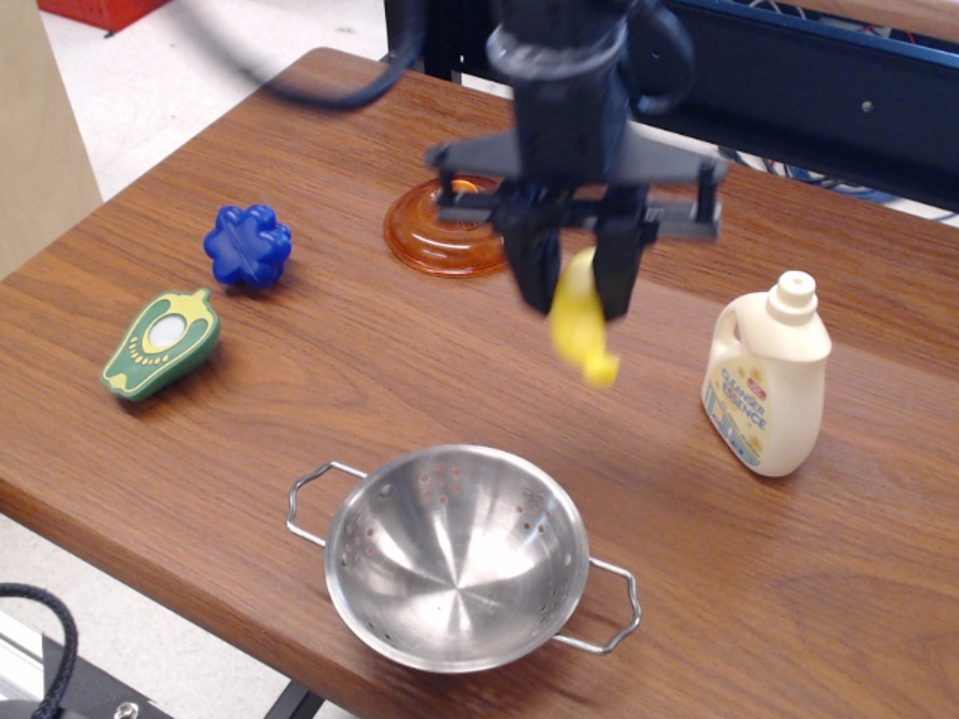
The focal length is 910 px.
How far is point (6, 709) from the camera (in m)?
0.257
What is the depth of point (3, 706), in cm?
25.8
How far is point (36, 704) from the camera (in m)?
0.258
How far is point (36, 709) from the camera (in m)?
0.257
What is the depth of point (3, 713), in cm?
25.6
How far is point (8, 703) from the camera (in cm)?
25.8
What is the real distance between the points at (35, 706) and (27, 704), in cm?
0.2
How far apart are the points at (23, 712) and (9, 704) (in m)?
0.005
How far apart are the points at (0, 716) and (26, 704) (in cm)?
0.7
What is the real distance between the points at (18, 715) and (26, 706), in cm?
0.3
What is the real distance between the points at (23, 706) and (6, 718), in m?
0.005
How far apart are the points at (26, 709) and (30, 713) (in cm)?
0.2
